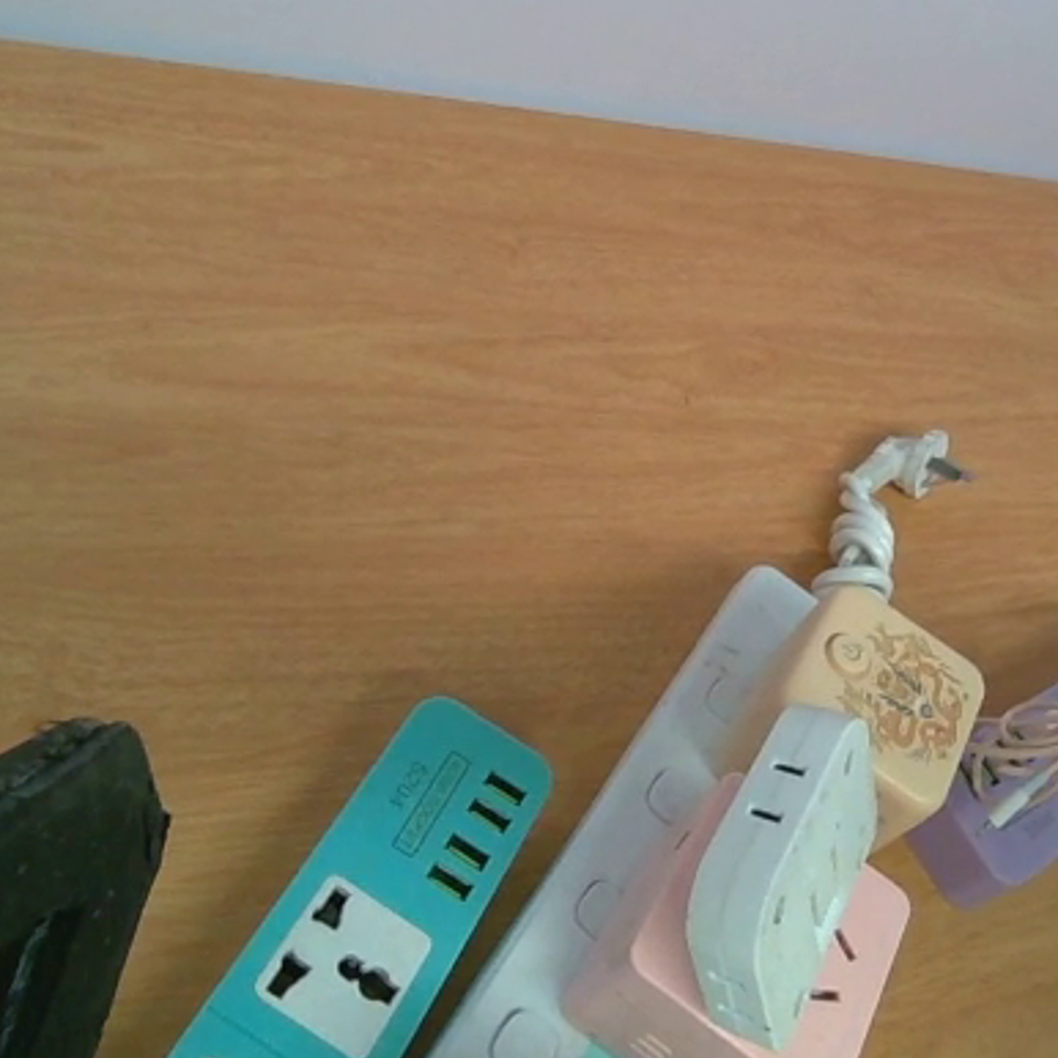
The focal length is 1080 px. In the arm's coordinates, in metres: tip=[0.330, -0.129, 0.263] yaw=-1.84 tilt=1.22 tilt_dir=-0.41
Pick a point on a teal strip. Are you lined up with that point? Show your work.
Teal strip: pixel (365, 911)
Spot straight below the gripper: below the image
Error right in the image ≈ 0.001 m
Error up in the image ≈ 0.051 m
Image right, in the arm's axes = (cos(yaw), sin(yaw)) = (cos(-1.84), sin(-1.84)) = (-0.266, -0.964)
Image up, in the arm's axes = (-sin(yaw), cos(yaw)) = (0.964, -0.266)
Move = error right × image right + error up × image up = 0.001 × (-0.266, -0.964) + 0.051 × (0.964, -0.266) = (0.049, -0.015) m
Target = tip + move = (0.330, -0.129) + (0.049, -0.015) = (0.379, -0.144) m
Length of the move = √(0.049² + (-0.015)²) = 0.051 m
Lined up (within 0.02 m)? 0.051 ≥ 0.02, so no
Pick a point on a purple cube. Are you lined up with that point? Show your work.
Purple cube: pixel (982, 851)
Spot straight below the gripper: below the image
Error right in the image ≈ 0.200 m
Error up in the image ≈ 0.094 m
Image right, in the arm's axes = (cos(yaw), sin(yaw)) = (cos(-1.84), sin(-1.84)) = (-0.266, -0.964)
Image up, in the arm's axes = (-sin(yaw), cos(yaw)) = (0.964, -0.266)
Move = error right × image right + error up × image up = 0.200 × (-0.266, -0.964) + 0.094 × (0.964, -0.266) = (0.037, -0.218) m
Target = tip + move = (0.330, -0.129) + (0.037, -0.218) = (0.367, -0.347) m
Length of the move = √(0.037² + (-0.218)²) = 0.221 m
Lined up (within 0.02 m)? 0.221 ≥ 0.02, so no
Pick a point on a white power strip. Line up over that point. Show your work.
White power strip: pixel (667, 774)
Spot straight below the gripper: below the image
Error right in the image ≈ 0.087 m
Error up in the image ≈ 0.103 m
Image right, in the arm's axes = (cos(yaw), sin(yaw)) = (cos(-1.84), sin(-1.84)) = (-0.266, -0.964)
Image up, in the arm's axes = (-sin(yaw), cos(yaw)) = (0.964, -0.266)
Move = error right × image right + error up × image up = 0.087 × (-0.266, -0.964) + 0.103 × (0.964, -0.266) = (0.076, -0.111) m
Target = tip + move = (0.330, -0.129) + (0.076, -0.111) = (0.406, -0.240) m
Length of the move = √(0.076² + (-0.111)²) = 0.135 m
Lined up before moving (within 0.02 m)? 0.135 ≥ 0.02, so no
